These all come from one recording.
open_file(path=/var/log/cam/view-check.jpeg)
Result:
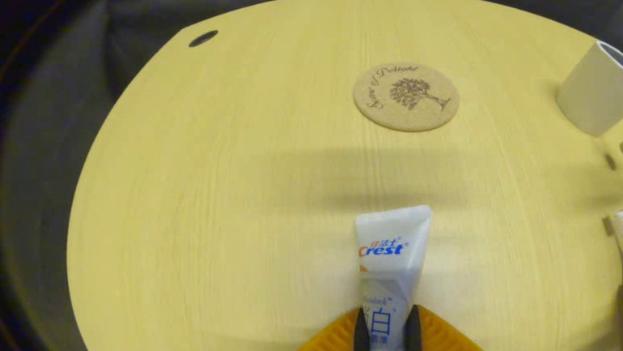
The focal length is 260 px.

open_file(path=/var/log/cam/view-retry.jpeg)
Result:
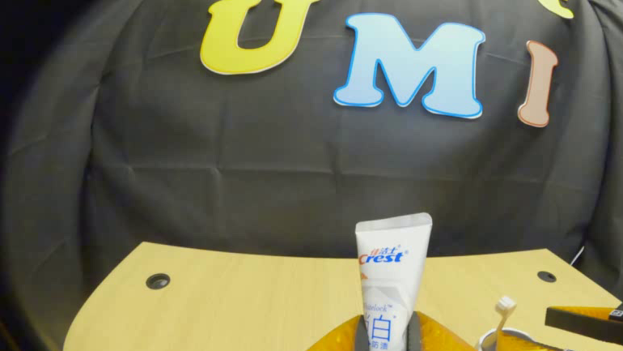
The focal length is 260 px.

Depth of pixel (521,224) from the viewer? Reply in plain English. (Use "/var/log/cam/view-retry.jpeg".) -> Its depth is about 64.9 cm.
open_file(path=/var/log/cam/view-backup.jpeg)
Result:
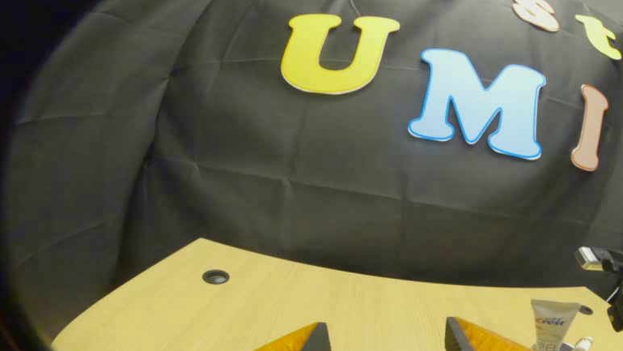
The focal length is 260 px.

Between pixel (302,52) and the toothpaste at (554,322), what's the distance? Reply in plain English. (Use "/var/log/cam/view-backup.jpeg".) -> That's roughly 95.5 cm.
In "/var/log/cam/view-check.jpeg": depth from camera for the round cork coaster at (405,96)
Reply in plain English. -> Depth: 23.0 cm.
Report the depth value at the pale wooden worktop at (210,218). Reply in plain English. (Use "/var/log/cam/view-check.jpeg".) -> Maybe 21.0 cm.
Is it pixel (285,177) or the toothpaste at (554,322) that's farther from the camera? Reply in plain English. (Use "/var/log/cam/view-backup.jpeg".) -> Probably pixel (285,177).
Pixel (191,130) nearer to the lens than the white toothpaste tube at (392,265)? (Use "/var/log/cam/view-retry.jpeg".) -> Nope
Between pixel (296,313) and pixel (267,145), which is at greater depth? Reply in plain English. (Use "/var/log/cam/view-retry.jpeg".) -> Pixel (267,145) is further.
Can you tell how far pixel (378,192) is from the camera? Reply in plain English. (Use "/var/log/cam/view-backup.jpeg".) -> Roughly 71.1 cm.
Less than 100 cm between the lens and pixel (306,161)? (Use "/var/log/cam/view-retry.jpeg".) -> Yep
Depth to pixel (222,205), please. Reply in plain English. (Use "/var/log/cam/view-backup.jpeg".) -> The depth is 81.9 cm.
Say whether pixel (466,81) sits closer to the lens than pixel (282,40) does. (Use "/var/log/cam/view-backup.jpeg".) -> Yep
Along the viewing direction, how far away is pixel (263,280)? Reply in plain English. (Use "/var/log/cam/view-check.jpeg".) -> 17.4 cm.
